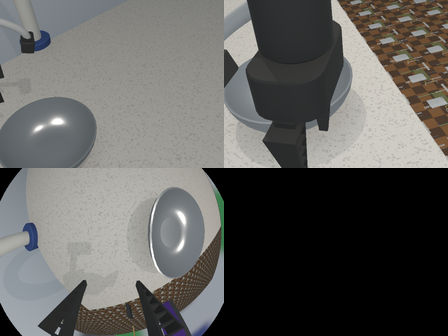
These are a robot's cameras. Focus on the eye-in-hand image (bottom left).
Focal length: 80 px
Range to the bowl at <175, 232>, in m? about 0.136 metres
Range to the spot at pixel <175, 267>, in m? about 0.136 metres
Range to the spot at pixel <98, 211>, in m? about 0.132 metres
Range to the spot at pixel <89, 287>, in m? about 0.190 metres
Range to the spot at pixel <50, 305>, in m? about 0.203 metres
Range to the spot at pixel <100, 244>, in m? about 0.153 metres
